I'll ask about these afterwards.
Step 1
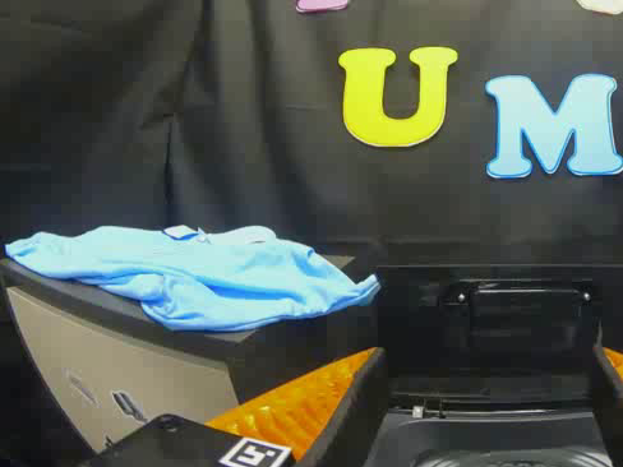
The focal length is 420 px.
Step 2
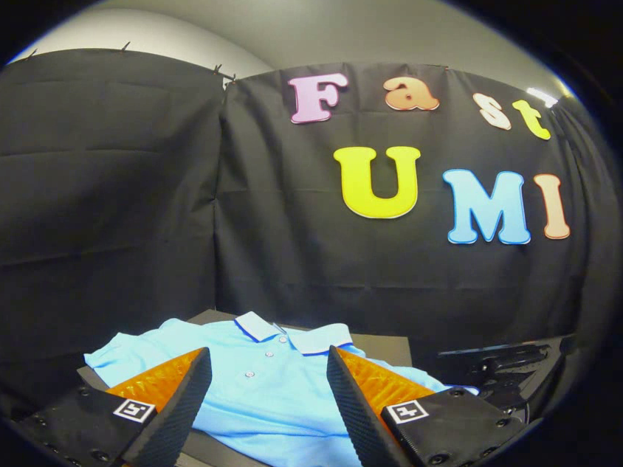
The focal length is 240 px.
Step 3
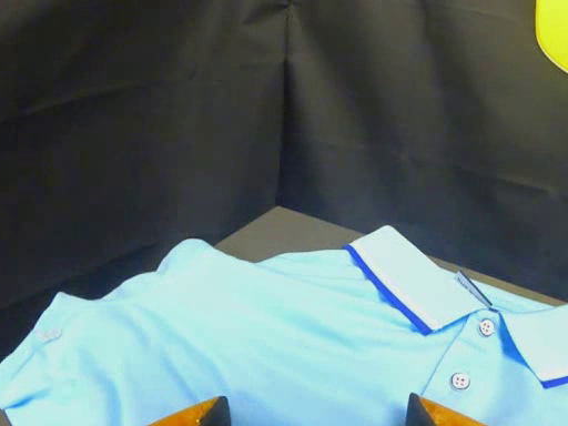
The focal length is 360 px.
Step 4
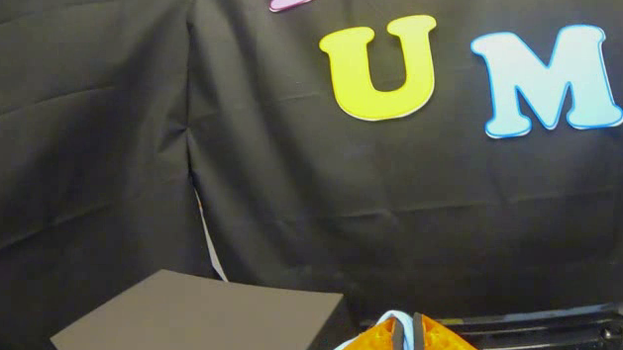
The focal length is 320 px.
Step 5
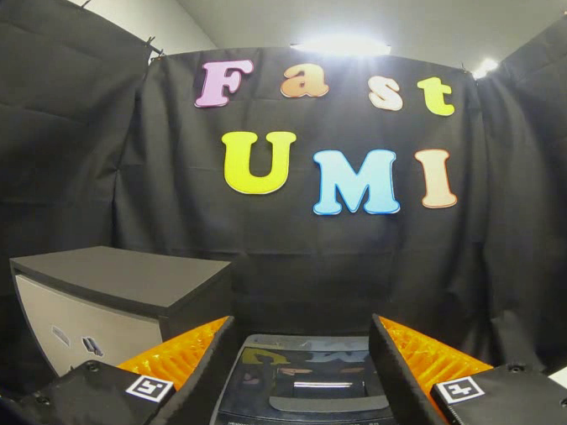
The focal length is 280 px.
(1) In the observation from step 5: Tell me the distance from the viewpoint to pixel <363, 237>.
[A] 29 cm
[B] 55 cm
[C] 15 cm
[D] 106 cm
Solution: D
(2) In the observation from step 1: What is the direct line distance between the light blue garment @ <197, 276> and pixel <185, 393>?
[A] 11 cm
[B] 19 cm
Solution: A
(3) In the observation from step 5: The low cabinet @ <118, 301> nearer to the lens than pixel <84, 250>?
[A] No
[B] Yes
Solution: B
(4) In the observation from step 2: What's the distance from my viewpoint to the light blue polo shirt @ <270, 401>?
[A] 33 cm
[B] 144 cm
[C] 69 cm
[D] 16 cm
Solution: D
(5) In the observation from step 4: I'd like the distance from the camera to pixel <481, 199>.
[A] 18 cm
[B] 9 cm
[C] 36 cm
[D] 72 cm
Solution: D
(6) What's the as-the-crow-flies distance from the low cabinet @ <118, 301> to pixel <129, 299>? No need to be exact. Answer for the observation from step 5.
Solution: 2 cm
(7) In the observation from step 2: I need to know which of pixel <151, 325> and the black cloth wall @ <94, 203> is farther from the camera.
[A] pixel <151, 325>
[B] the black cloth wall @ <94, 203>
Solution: A
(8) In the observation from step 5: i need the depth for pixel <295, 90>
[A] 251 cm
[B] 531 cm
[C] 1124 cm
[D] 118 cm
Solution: D
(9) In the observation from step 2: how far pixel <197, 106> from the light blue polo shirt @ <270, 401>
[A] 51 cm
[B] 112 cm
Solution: B
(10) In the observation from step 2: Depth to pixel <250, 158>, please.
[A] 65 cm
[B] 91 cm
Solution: B
